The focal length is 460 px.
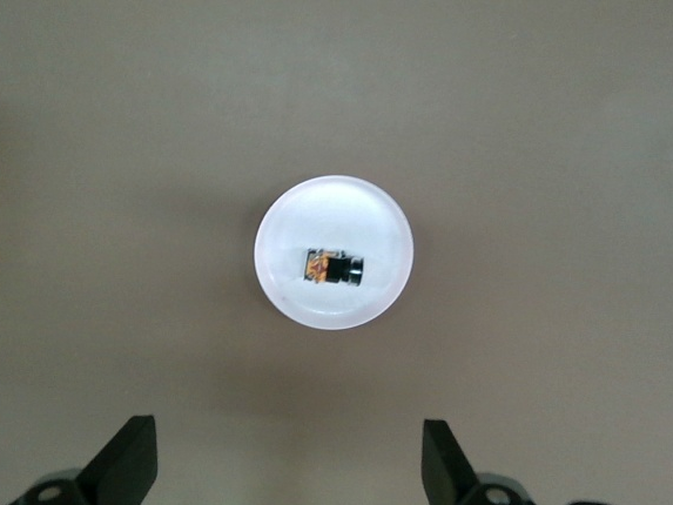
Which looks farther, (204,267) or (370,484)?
(370,484)

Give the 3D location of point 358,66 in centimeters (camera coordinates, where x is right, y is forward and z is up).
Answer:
(2.4, 49.7, 20.1)

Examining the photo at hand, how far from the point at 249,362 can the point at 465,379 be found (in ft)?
0.929

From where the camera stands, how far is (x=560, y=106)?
523mm

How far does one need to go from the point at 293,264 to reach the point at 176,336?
17.3 cm

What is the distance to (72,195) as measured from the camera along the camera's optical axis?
1.661 ft

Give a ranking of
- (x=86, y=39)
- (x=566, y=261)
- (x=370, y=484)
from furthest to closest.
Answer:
(x=370, y=484) > (x=566, y=261) > (x=86, y=39)

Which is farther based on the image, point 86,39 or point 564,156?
point 564,156

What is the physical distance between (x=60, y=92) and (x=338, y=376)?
1.506 feet

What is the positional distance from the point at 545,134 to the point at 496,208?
0.099m

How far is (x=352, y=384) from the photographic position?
23.14 inches

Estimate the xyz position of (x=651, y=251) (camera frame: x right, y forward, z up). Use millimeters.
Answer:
(393, 574, 0)

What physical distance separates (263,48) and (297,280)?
258 mm

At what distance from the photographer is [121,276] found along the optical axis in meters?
0.532

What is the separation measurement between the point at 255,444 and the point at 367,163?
0.394 meters

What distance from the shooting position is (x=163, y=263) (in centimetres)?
53.2

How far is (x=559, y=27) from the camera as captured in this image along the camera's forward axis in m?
0.503

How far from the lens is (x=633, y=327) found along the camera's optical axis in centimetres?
59.7

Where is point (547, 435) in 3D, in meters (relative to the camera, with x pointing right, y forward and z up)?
(0.292, 0.626, -0.253)

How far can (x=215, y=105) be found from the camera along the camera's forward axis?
1.626 feet

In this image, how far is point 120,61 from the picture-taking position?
0.478 meters

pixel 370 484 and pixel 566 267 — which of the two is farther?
pixel 370 484

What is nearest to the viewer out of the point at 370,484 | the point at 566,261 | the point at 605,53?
the point at 605,53
